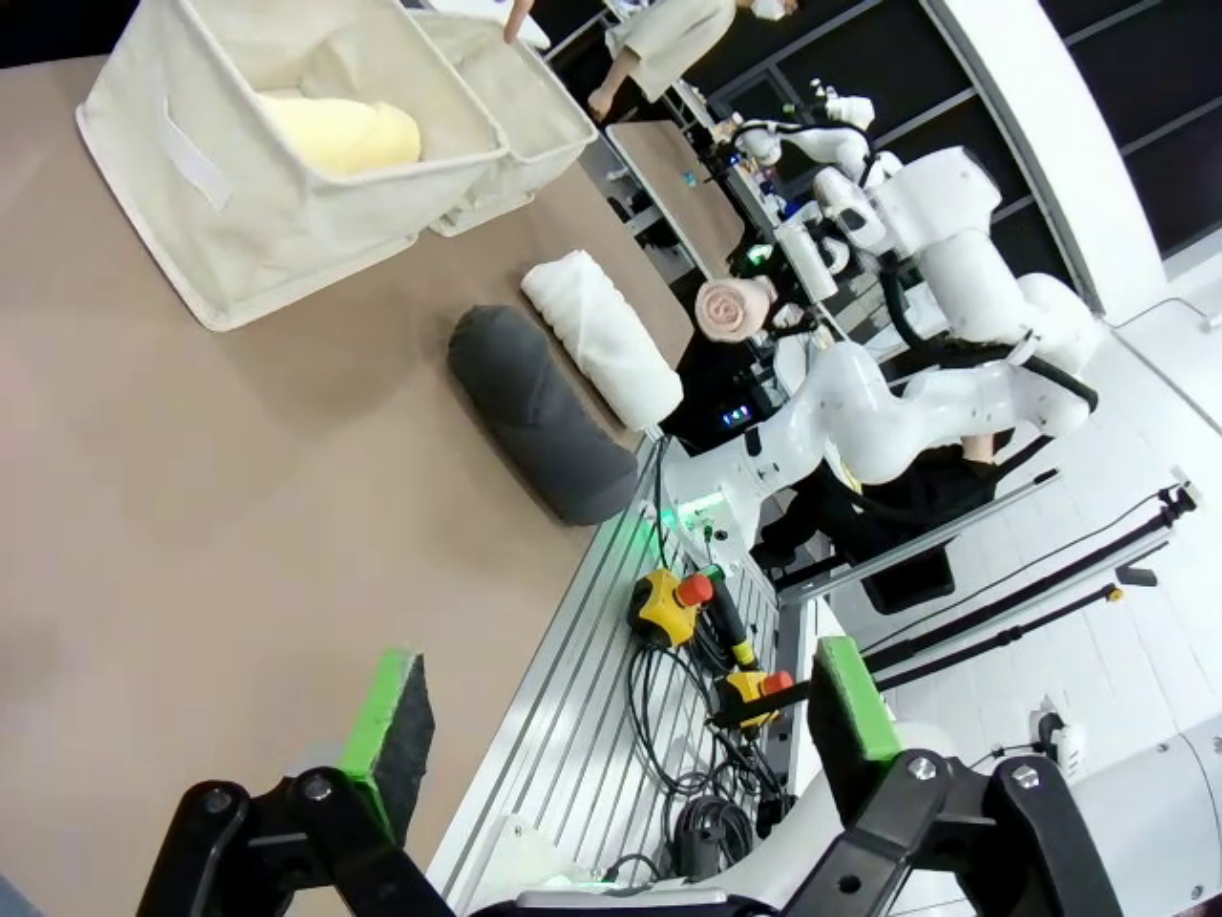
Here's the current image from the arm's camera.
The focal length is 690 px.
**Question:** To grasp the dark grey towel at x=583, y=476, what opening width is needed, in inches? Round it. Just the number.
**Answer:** 3

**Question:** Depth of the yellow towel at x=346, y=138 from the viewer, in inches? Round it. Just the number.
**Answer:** 18

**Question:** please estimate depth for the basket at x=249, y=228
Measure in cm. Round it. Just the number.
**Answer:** 35

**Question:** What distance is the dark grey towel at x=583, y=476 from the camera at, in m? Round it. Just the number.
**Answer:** 0.57

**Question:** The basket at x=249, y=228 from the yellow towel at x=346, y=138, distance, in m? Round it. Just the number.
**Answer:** 0.17

